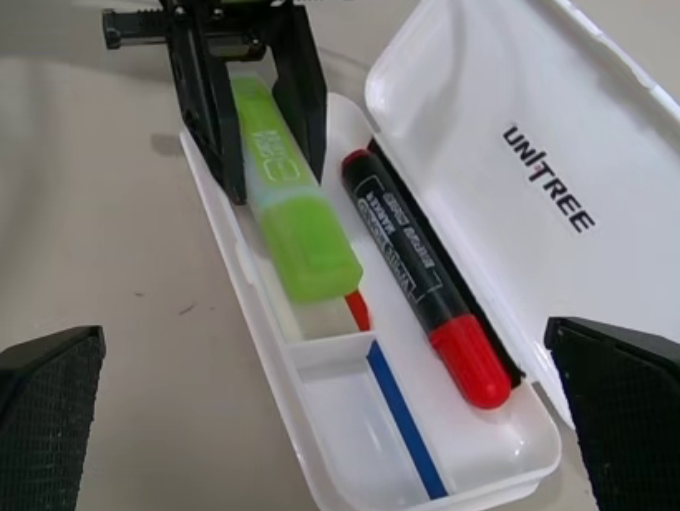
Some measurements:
### From this vantage point, how far off is the point at (x=495, y=166), in millimeters?
269

### What is the distance between the camera and the point at (x=563, y=276), in millimeters?
247

### The point at (x=307, y=352) or the point at (x=662, y=412), farther from camera?
point at (x=307, y=352)

### Is it the point at (x=594, y=427) or the point at (x=646, y=128) that's farther from the camera?
point at (x=646, y=128)

